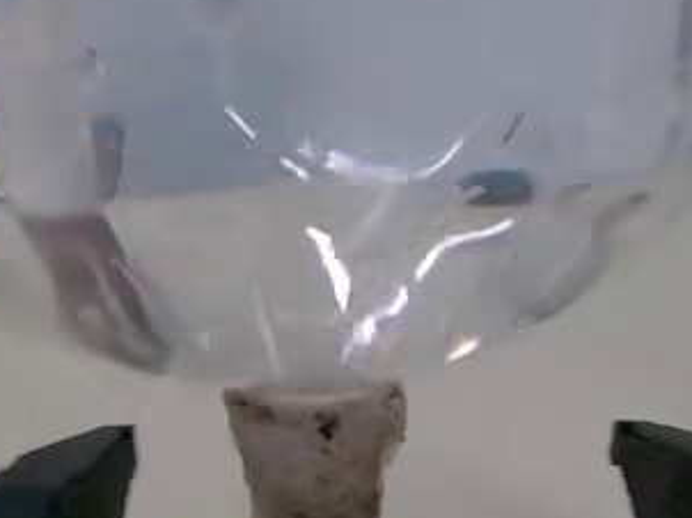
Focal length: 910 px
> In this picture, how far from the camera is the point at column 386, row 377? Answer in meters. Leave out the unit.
0.087
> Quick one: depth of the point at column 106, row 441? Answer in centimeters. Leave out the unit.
8.9
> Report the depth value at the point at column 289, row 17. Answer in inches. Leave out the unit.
2.8
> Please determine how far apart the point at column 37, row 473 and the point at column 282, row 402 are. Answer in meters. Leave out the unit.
0.024
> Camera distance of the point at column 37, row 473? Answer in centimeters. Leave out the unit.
7.9
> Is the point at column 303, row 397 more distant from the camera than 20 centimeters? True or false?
false
